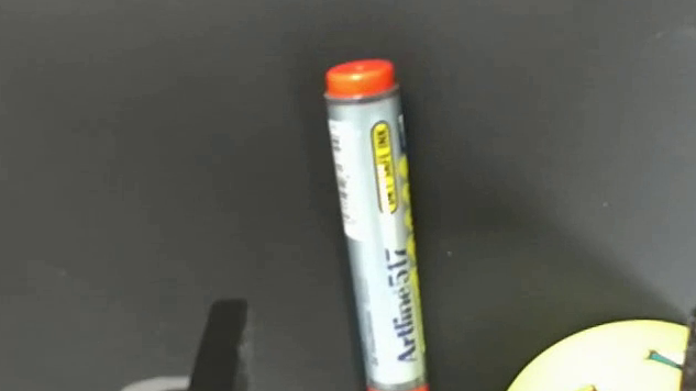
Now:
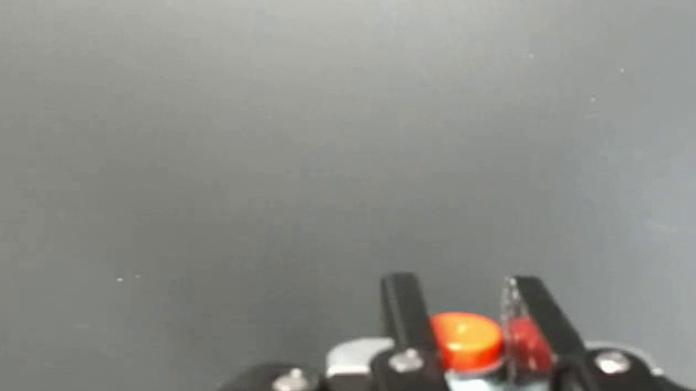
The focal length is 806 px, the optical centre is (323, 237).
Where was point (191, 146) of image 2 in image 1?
out of view
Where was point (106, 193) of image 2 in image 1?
out of view
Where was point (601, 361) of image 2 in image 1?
on the gripper
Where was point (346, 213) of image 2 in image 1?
[231, 26]
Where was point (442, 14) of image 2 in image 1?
out of view
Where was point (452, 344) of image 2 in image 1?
moved
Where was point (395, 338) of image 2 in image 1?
on the gripper
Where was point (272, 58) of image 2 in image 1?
out of view
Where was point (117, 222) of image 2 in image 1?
out of view
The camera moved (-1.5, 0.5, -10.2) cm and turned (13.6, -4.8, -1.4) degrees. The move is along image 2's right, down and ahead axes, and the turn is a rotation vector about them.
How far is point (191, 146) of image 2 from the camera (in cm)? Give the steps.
Same point in image 1: out of view, so can't triangulate
Depth by eye ≈ 32.7 cm
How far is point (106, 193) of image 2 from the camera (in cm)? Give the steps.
Same point in image 1: out of view, so can't triangulate
Depth by eye ≈ 33.5 cm
